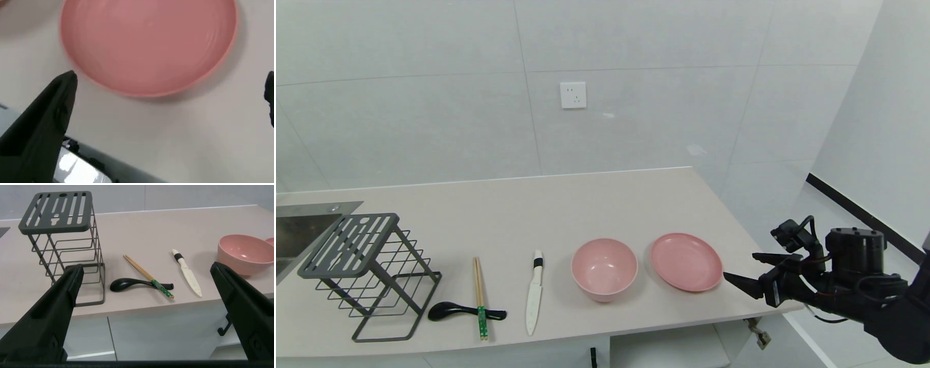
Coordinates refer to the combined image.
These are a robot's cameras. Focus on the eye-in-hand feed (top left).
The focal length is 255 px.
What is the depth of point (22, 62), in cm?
25.2
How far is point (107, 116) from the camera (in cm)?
22.5
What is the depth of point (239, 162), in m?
0.201
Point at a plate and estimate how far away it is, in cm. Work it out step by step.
Position in the image: (149, 19)
Opposite edges: (60, 21), (236, 21)
Apparent span = 236 - 60 = 176 px
Physical span ≈ 16.7 cm
Distance from the camera = focal length * physical span / apparent span = 255 * 16.7 / 176 = 24.2 cm
